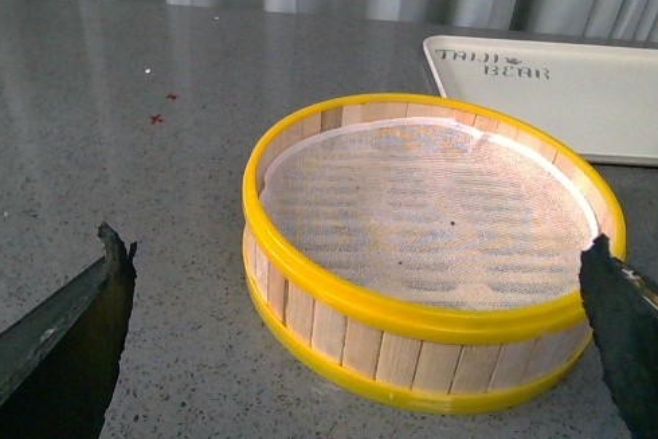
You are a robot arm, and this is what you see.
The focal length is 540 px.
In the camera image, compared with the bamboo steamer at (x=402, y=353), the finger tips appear higher.
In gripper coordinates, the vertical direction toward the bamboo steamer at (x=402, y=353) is down.
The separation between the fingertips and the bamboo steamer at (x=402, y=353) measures 16 centimeters.
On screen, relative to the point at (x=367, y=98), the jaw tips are lower.
